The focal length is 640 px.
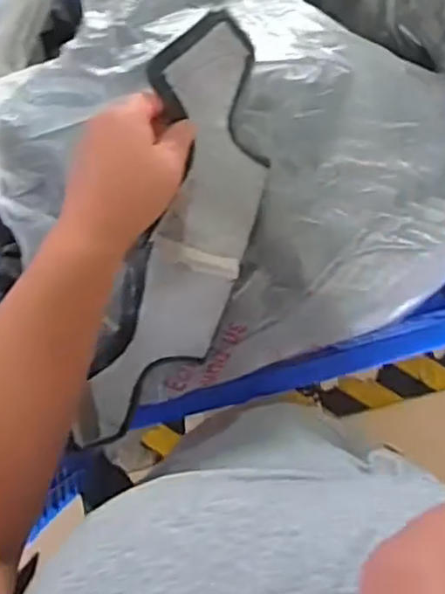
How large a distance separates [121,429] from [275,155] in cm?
24.8

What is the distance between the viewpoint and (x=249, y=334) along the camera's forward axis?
0.52 meters

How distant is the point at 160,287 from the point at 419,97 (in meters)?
0.28

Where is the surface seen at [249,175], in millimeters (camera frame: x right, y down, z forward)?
(21, -93, 480)

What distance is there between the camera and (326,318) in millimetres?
548

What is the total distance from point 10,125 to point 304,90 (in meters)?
0.24

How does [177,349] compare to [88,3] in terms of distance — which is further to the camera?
[177,349]

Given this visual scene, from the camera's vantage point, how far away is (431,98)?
553 mm

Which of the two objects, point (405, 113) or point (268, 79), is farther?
point (405, 113)

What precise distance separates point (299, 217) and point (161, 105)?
13.5cm

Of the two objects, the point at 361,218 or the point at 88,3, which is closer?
the point at 88,3

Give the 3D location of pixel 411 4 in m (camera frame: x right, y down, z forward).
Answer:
(0.173, -0.266, 0.556)

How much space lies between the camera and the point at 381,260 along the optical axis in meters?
0.53

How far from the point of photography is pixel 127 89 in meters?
0.45

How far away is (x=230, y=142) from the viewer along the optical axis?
1.562 ft

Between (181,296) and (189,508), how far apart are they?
20.0 centimetres

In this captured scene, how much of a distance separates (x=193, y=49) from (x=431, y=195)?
0.24 metres

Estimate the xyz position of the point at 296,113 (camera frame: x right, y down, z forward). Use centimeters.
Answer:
(5.8, -14.5, 49.0)

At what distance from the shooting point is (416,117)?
539 millimetres

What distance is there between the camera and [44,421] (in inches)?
16.08

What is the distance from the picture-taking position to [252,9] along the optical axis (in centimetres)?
52.7
